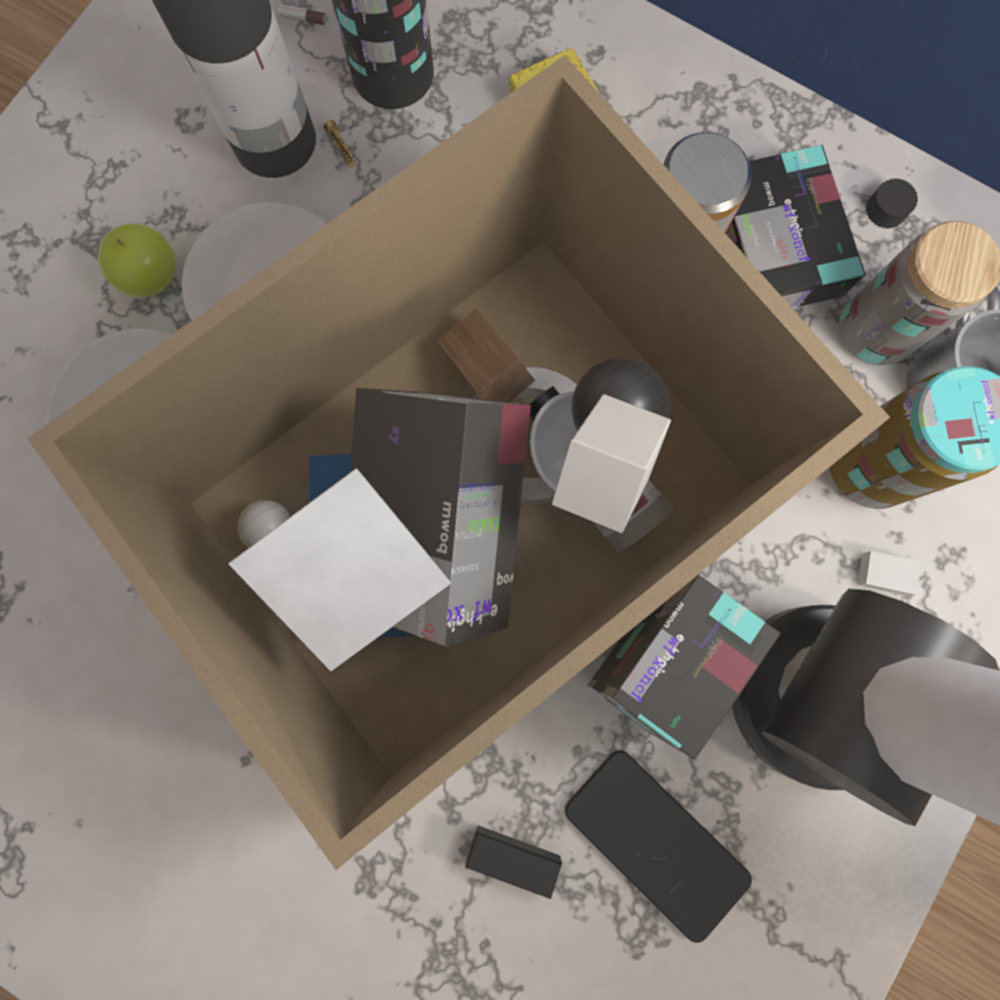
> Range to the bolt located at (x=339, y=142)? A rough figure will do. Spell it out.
Seventy-four centimetres
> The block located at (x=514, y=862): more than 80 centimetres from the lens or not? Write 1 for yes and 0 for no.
0
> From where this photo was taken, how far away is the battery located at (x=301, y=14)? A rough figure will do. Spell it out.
Seventy-six centimetres
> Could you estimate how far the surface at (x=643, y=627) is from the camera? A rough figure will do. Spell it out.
Sixty centimetres
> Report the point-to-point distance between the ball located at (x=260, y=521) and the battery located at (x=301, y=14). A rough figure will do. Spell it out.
Forty-eight centimetres
